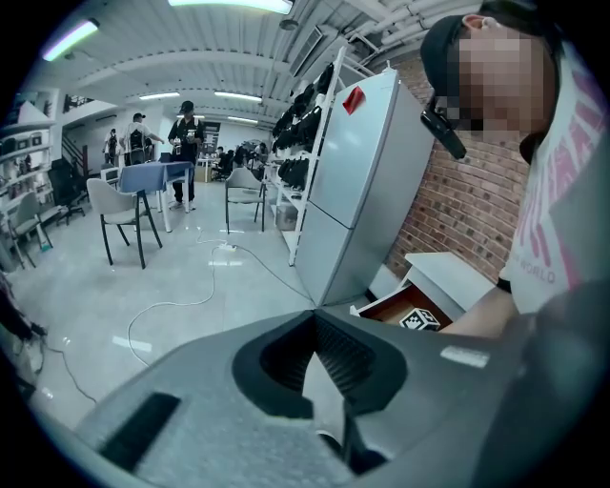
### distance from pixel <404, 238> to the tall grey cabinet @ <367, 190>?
24.3 inches

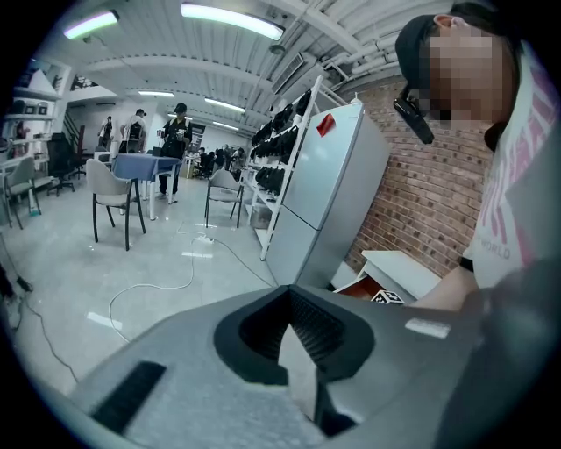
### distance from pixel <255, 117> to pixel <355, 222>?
187.9 inches

